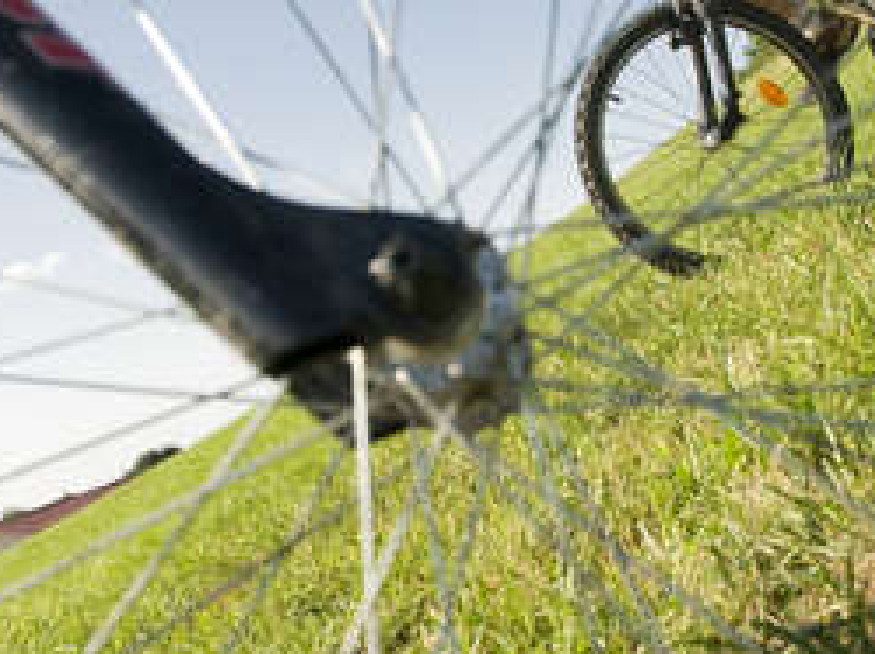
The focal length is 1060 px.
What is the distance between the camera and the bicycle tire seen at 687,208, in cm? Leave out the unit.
193.0
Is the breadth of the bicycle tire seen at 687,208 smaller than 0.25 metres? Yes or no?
No.
